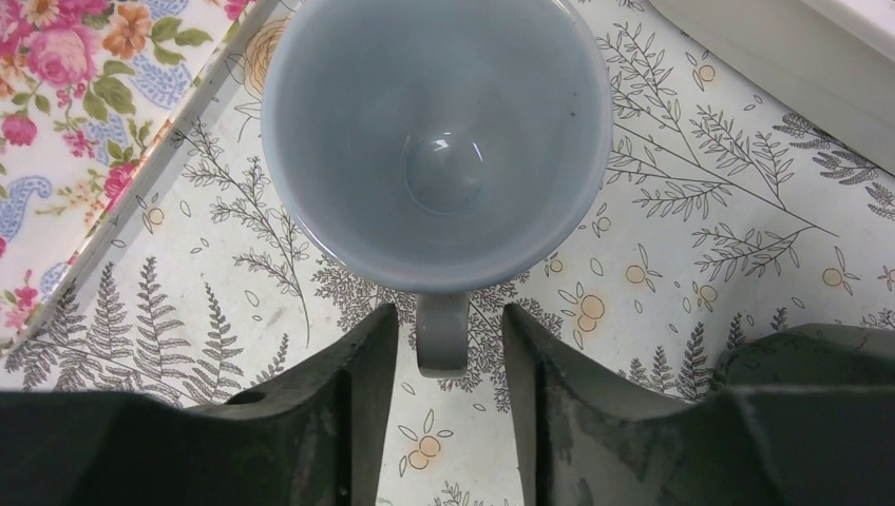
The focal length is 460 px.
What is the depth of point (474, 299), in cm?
20.5
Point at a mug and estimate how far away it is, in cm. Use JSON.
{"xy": [436, 100], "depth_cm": 15.4}
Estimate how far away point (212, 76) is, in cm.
20.2
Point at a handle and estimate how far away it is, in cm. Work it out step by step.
Pixel: (442, 310)
Opposite edges: (417, 335), (467, 335)
Apparent size = 467 - 417 = 50 px
Actual size ≈ 1.4 cm
Distance = focal length · actual size / apparent size = 460 · 1.4 / 50 = 12.9 cm
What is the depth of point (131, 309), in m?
0.21
